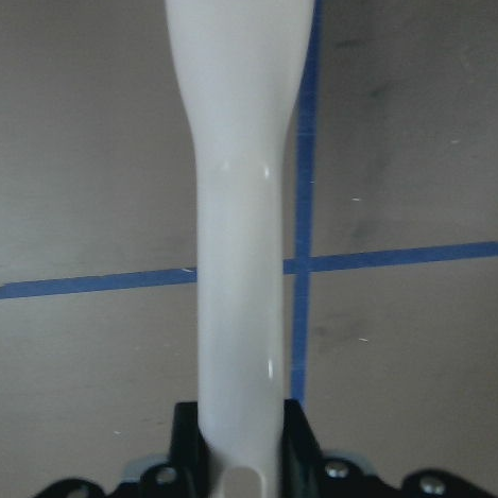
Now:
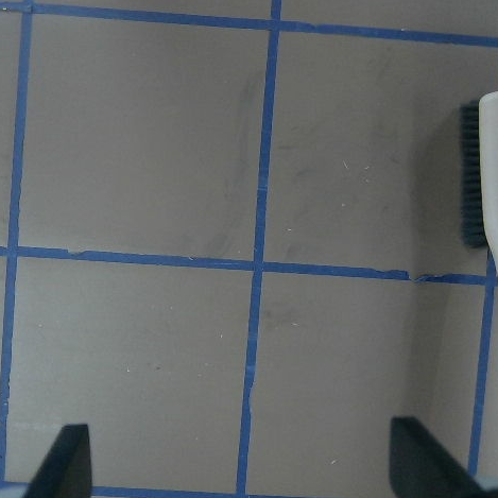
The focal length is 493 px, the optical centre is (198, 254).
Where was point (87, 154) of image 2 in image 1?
out of view
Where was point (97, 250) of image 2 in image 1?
[25, 279]
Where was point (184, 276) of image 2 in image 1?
[180, 298]
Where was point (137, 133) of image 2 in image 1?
[43, 56]
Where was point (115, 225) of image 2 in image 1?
[45, 236]
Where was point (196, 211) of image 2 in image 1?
[186, 192]
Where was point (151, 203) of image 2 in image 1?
[100, 189]
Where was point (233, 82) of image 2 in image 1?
out of view
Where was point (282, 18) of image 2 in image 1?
out of view
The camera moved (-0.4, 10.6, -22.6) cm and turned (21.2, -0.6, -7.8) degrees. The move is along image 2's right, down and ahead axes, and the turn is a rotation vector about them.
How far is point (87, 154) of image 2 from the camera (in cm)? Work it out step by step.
Same point in image 1: out of view, so can't triangulate
Depth: about 48.1 cm
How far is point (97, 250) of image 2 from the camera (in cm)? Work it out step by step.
Same point in image 1: (25, 279)
Lens distortion: small
With the camera's turn undone = (25, 279) rotated by (-21.2, 0.6, 7.8) degrees = (2, 447)
Shift in y = 447 - 250 = 197 px
Pixels from centre = 447 - 254 = 193 px
Depth = (focal length * move down - pixels from centre * move ahead) / shift = (493 * 10.6 - 193 * (-22.6)) / 197 = (5225.8 - (-4361.8)) / 197 = 9587.6 / 197 = 48.7 cm
